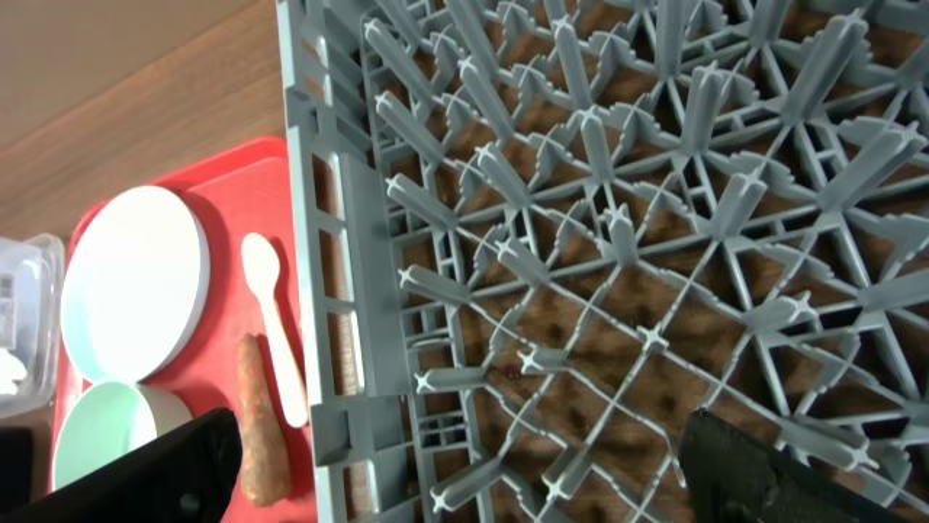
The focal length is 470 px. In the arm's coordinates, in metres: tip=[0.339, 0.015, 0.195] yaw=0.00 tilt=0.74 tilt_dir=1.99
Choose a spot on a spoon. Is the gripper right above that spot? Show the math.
Spoon: at (259, 256)
Spot straight below the gripper: (578, 394)
Gap right in the picture ≈ -0.250 m
Gap up in the picture ≈ 0.104 m
Picture right, in the arm's axes = (cos(yaw), sin(yaw)) = (cos(0.00), sin(0.00)) = (1.000, 0.000)
Picture up, in the arm's axes = (-sin(yaw), cos(yaw)) = (0.000, 1.000)
Move = gap right × picture right + gap up × picture up = -0.250 × (1.000, 0.000) + 0.104 × (0.000, 1.000) = (-0.250, 0.104) m
Goal = tip + move = (0.339, 0.015) + (-0.250, 0.104) = (0.089, 0.119) m
Length of the move = √((-0.250)² + 0.104²) = 0.271 m
Lined up (within 0.02 m)? 0.271 ≥ 0.02, so no
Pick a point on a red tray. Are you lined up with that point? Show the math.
Red tray: at (234, 188)
Spot straight below the gripper: (578, 394)
Gap right in the picture ≈ -0.293 m
Gap up in the picture ≈ 0.172 m
Picture right, in the arm's axes = (cos(yaw), sin(yaw)) = (cos(0.00), sin(0.00)) = (1.000, 0.000)
Picture up, in the arm's axes = (-sin(yaw), cos(yaw)) = (0.000, 1.000)
Move = gap right × picture right + gap up × picture up = -0.293 × (1.000, 0.000) + 0.172 × (0.000, 1.000) = (-0.293, 0.172) m
Goal = tip + move = (0.339, 0.015) + (-0.293, 0.172) = (0.046, 0.187) m
Length of the move = √((-0.293)² + 0.172²) = 0.340 m
Lined up (within 0.02 m)? 0.340 ≥ 0.02, so no
